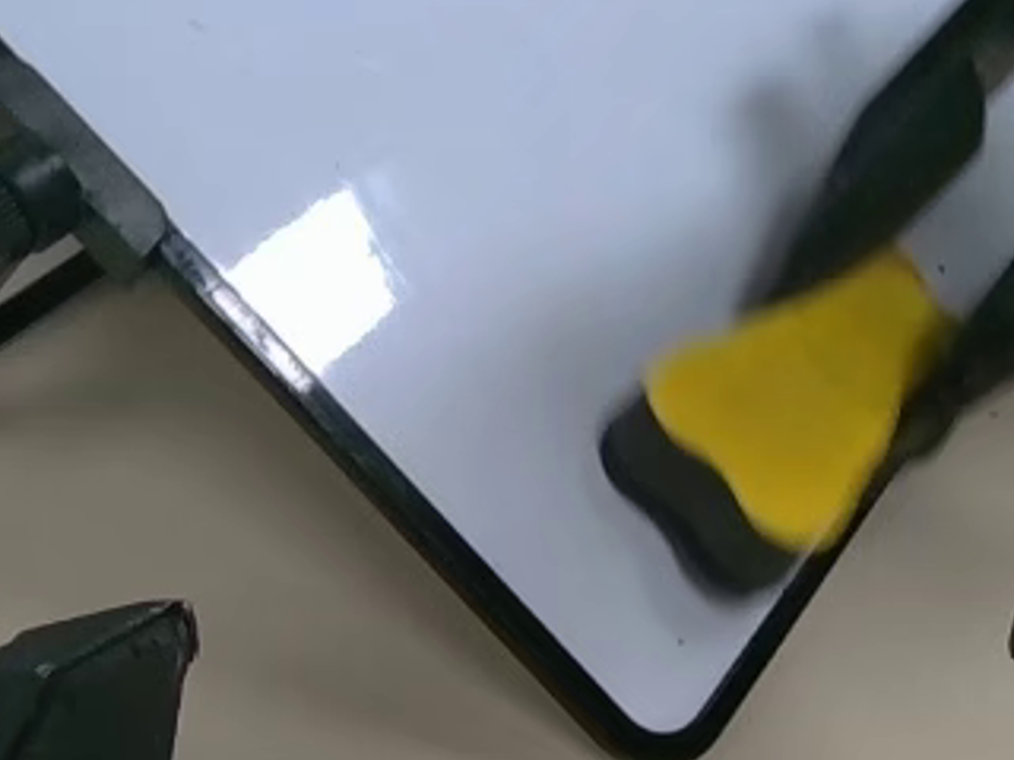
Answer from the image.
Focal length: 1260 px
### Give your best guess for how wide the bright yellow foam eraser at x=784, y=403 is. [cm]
3.0 centimetres

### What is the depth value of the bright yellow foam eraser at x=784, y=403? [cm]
18.4 centimetres

